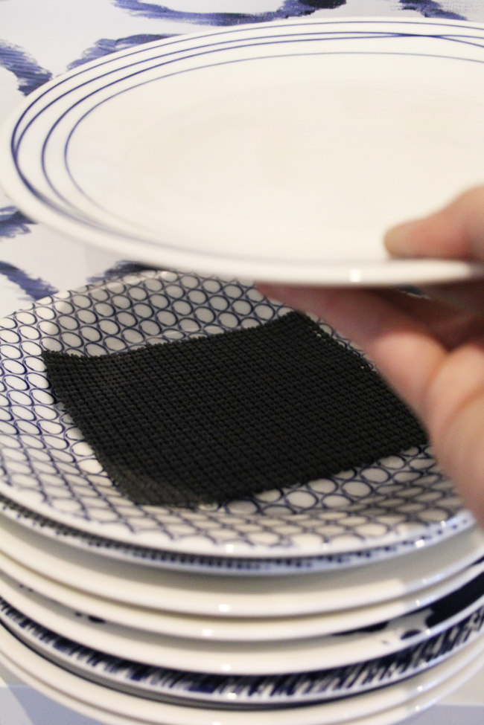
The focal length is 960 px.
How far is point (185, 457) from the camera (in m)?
0.360
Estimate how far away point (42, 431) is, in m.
0.376
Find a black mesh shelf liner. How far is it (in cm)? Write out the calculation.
Location: (231, 413)
Edges: (70, 413), (406, 410)
Apparent size = sqrt((406 - 70)**2 + (413 - 410)**2) = 336 px
Real size ~ 13.5 cm
Distance from the camera = focal length * real size / apparent size = 960 * 13.5 / 336 = 38.6 cm
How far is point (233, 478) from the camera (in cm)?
35.0
